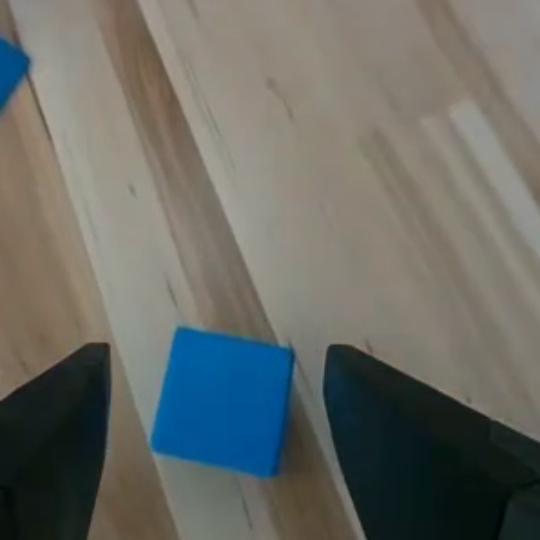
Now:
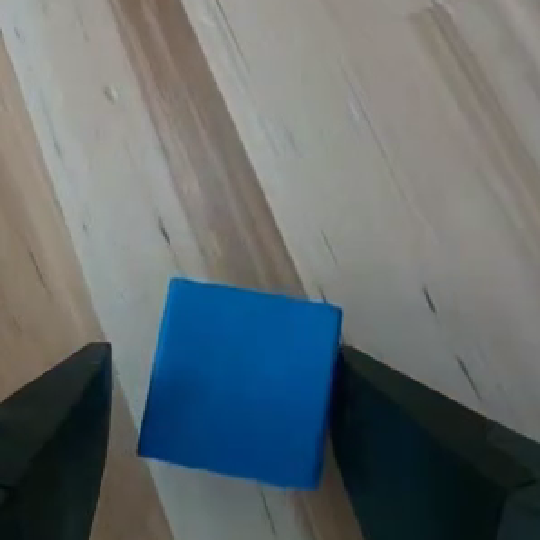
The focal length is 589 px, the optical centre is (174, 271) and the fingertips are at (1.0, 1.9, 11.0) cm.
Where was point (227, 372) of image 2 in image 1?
[214, 390]
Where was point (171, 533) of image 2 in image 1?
[171, 517]
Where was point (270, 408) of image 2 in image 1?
[243, 414]
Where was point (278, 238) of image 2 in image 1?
[256, 300]
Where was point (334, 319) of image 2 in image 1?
[289, 361]
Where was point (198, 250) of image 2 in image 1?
[197, 308]
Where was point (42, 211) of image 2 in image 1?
[81, 277]
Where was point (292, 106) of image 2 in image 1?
[270, 203]
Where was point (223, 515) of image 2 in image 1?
[211, 500]
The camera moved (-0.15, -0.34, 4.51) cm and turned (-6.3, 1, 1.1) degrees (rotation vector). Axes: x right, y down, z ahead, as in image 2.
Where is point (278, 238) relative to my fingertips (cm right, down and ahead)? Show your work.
Match in image 1: (256, 300)
Lens distortion: small
Corrected for the turn = (256, 300) rotated by (6.3, -1, -1.1) degrees = (246, 234)
Disparity in x = 246 - 278 = -32 px
Pixels from centre = 246 - 174 = 72 px
Depth = (focal length × move right - pixels from centre × move ahead) / disparity = (589 × (-0.15) - 72 × 4.51) / (-32) = (-88.35 - 324.72) / (-32) = -413.07 / (-32) = 12.9 cm
Right of the camera = (x - centre x) × depth / focal length = (278 - 174) × 12.9 / 589 = 2.3 cm
Down from the camera = (y - centre y) × depth / focal length = (238 - 271) × 12.9 / 589 = -0.7 cm
Offset = (right, down, depth) - fingertips = (2.3, -0.7, 12.9) - (1.0, 1.9, 11.0) = (1.3, -2.6, 1.9) cm
Between the fingers? no
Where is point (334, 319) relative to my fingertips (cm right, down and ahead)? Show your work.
Match in image 1: (289, 361)
Lens distortion: small
Corrected for the turn = (289, 361) rotated by (6.3, -1, -1.1) degrees = (278, 293)
Disparity in x = 278 - 334 = -56 px
Pixels from centre = 278 - 174 = 104 px
Depth = (focal length × move right - pixels from centre × move ahead) / disparity = (589 × (-0.15) - 104 × 4.51) / (-56) = (-88.35 - 469.04) / (-56) = -557.39 / (-56) = 10.0 cm
Right of the camera = (x - centre x) × depth / focal length = (334 - 174) × 10.0 / 589 = 2.7 cm
Down from the camera = (y - centre y) × depth / focal length = (319 - 271) × 10.0 / 589 = 0.8 cm
Offset = (right, down, depth) - fingertips = (2.7, 0.8, 10.0) - (1.0, 1.9, 11.0) = (1.7, -1.1, -1.0) cm
Between the fingers? maybe
